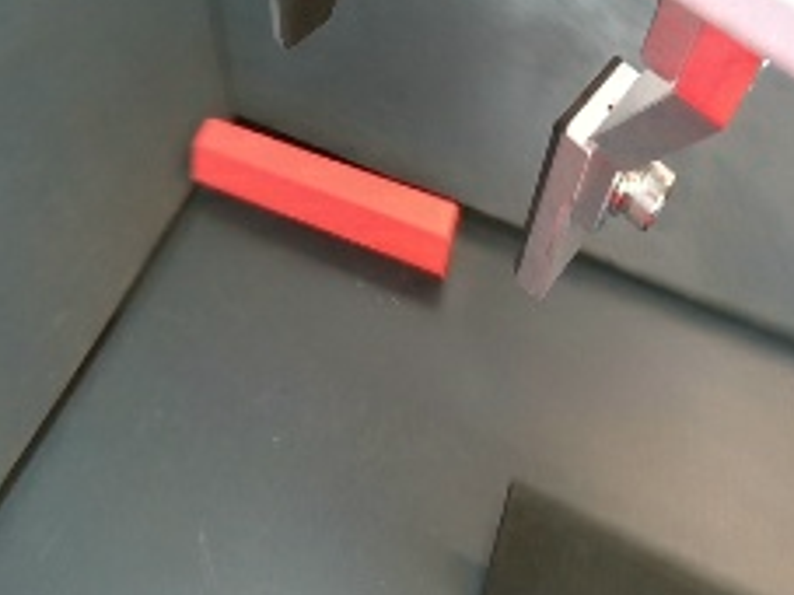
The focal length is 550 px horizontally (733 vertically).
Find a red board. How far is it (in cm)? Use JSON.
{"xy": [386, 218], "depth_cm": 28.6}
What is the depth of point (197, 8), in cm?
33.8
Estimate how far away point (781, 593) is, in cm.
22.7
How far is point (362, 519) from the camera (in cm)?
24.1
